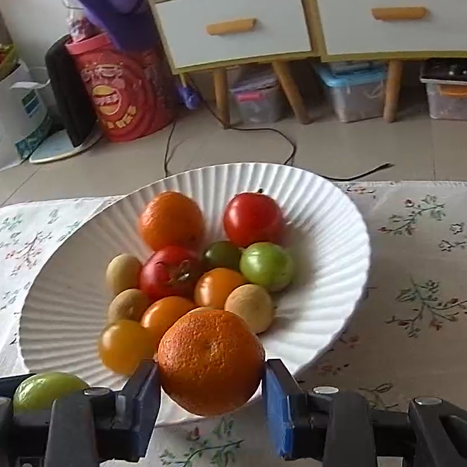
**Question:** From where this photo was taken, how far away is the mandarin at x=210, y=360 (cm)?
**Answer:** Around 12.7 cm.

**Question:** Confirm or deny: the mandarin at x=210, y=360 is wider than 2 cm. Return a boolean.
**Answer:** true

